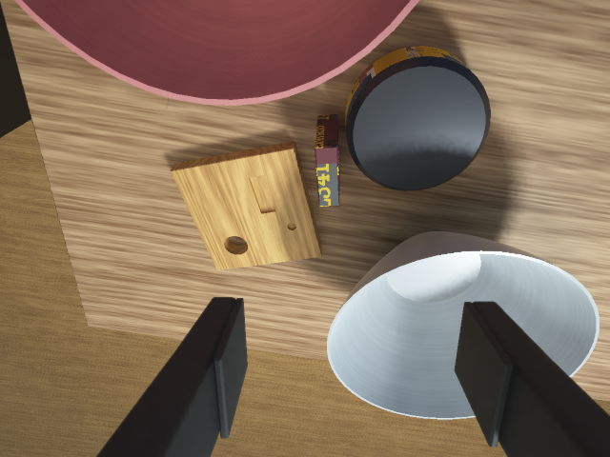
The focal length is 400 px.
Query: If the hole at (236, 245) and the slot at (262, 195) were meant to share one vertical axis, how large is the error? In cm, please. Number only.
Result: 6
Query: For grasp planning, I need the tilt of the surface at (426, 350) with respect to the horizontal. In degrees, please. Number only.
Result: 58
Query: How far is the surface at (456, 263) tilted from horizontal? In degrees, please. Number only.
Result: 0
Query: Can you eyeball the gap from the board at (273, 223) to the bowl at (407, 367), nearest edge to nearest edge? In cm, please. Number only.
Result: 4
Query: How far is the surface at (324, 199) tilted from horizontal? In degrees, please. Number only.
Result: 2
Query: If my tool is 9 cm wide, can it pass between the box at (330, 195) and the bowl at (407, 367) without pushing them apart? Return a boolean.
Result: False
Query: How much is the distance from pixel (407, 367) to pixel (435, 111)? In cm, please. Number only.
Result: 22
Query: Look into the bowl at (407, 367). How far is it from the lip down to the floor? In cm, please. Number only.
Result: 8
